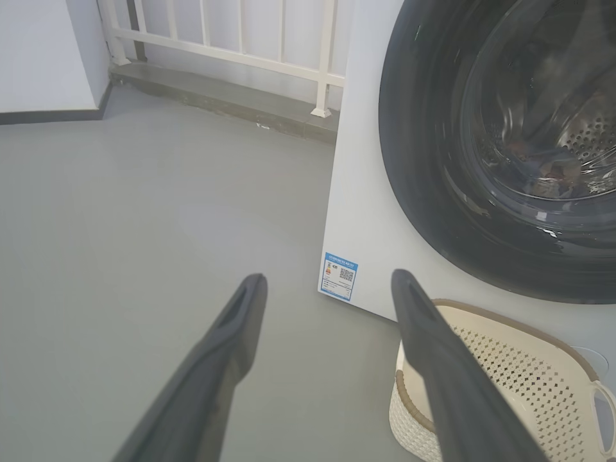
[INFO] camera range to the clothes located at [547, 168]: 352 millimetres
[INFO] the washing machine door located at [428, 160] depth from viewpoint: 373 millimetres
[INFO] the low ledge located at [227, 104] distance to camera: 1281 millimetres
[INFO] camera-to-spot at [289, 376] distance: 525 millimetres
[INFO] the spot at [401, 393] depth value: 380 millimetres
